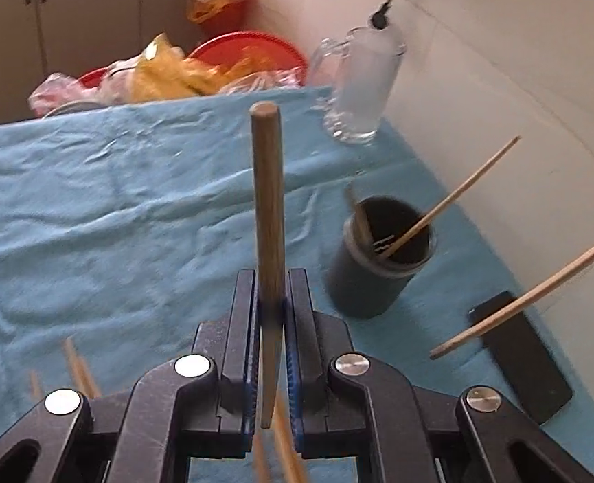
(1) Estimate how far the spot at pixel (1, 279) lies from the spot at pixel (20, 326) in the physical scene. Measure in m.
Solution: 0.058 m.
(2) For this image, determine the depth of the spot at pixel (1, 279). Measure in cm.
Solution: 34.7 cm.
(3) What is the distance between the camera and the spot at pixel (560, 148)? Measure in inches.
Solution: 19.7 in.
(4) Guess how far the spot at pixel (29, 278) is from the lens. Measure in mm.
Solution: 359 mm.
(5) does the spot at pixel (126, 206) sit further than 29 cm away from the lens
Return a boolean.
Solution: True
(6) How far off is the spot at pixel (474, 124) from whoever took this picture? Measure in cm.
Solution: 62.8 cm.
